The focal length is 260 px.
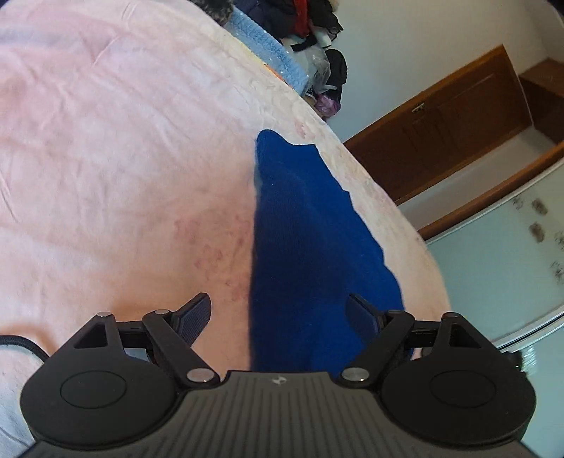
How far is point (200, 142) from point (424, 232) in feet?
5.028

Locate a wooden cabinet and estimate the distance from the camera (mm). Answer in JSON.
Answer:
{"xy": [458, 116], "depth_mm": 1803}

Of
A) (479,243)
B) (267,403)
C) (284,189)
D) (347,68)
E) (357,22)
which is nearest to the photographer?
(267,403)

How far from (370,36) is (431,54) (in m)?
0.543

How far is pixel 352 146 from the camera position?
2.209 m

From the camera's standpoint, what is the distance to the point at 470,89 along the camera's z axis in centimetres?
159.5

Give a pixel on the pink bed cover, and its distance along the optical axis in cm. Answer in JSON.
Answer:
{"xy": [123, 158], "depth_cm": 14.1}

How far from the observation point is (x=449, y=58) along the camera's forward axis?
147.9 cm

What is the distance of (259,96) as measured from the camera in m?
0.328

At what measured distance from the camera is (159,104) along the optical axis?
18.2cm

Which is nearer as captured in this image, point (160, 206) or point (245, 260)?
point (160, 206)

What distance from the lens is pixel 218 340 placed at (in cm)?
14.0

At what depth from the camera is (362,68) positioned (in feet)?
5.703

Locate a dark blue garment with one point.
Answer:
(306, 240)

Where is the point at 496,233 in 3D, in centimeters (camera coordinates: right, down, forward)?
(115.9, -0.5, 106.0)

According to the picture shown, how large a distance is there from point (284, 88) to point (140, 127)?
356 mm

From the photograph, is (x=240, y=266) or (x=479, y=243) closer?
(x=240, y=266)

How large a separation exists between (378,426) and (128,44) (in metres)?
0.306

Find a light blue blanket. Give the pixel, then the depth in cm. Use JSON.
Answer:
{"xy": [261, 46], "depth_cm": 56.7}

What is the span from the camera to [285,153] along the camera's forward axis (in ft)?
0.963

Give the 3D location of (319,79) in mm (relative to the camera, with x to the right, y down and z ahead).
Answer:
(262, -1017, 1511)
